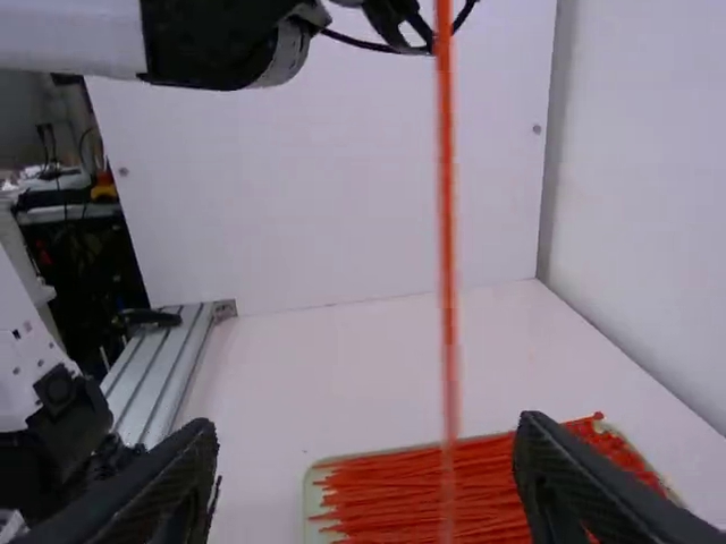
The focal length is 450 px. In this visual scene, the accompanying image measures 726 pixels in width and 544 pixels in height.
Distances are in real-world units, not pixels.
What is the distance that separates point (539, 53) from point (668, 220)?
0.366 metres

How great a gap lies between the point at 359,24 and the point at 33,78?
132.0 cm

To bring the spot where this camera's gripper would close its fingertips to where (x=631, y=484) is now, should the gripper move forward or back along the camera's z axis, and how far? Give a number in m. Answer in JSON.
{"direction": "back", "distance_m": 0.032}

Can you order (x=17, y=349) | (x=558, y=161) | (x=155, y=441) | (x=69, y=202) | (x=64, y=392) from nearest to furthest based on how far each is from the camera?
(x=17, y=349) → (x=64, y=392) → (x=155, y=441) → (x=558, y=161) → (x=69, y=202)

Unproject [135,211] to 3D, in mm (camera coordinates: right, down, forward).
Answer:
(-397, -114, 767)

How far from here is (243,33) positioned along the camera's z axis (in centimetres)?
19.6

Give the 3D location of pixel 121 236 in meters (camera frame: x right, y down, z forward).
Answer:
(-0.898, -0.152, 1.637)

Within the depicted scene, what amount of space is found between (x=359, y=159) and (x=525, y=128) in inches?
12.22

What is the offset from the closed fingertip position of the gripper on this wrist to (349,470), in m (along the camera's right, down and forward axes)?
(-0.017, 0.182, 0.402)

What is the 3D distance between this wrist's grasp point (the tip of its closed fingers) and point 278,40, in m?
0.186

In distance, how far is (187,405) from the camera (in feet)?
2.073

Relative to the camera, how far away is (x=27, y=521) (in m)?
0.360

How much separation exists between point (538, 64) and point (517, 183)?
0.678 ft

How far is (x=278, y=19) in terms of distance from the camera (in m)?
0.193

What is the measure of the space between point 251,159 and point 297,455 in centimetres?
48.7

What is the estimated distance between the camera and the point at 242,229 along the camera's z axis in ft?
2.637

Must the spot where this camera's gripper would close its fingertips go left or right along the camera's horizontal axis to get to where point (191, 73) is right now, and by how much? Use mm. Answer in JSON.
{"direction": "left", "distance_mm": 83}

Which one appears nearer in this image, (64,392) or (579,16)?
(64,392)

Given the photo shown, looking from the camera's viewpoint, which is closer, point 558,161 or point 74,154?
point 558,161

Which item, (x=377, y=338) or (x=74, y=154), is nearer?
(x=377, y=338)

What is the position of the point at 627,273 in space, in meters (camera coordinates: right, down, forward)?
(0.409, -0.005, 0.685)

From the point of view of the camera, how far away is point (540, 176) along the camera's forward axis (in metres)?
0.845

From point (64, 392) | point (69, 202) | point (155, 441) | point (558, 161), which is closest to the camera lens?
point (64, 392)

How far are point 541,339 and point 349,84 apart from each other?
52.5cm

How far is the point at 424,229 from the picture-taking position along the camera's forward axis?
0.851 m

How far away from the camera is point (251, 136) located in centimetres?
74.6

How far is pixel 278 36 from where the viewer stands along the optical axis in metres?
0.203
